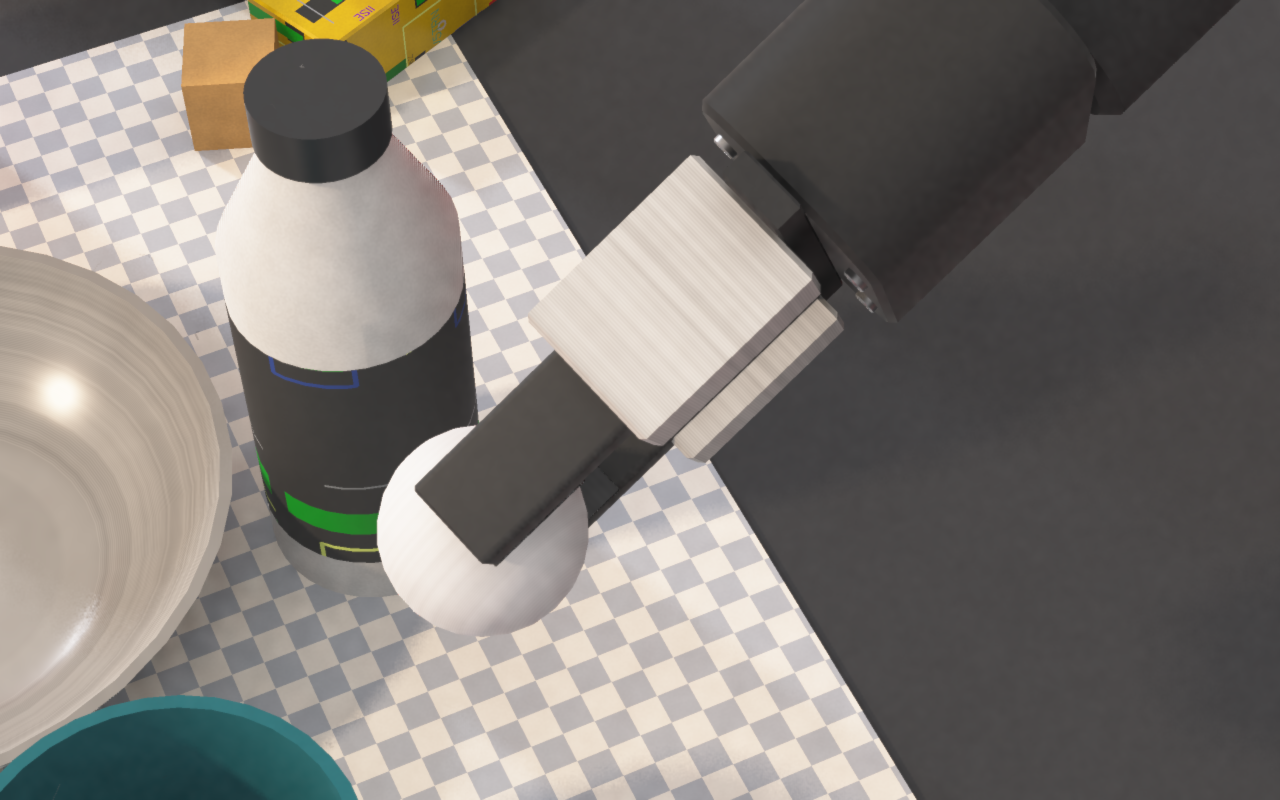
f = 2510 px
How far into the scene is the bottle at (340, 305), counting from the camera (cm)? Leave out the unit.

53.9

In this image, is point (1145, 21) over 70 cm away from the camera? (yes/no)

no

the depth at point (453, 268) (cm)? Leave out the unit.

55.5

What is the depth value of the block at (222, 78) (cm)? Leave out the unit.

70.1

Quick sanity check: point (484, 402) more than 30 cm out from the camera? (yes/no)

yes

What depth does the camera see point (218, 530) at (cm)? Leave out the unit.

59.0

